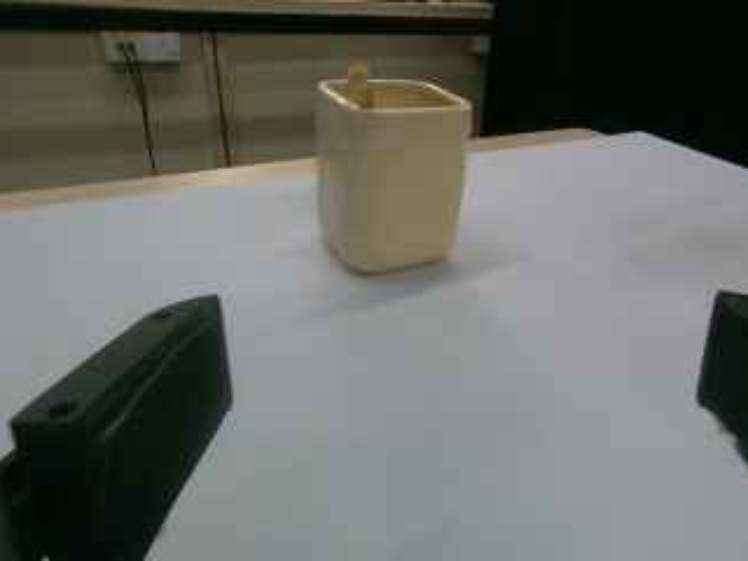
Question: How wide does the cup measure?
(A) 18.8 cm
(B) 9.5 cm
(C) 37.2 cm
Answer: B

Question: Looking at this photo, what's the depth of the cup?
(A) 29.0 cm
(B) 18.9 cm
Answer: A

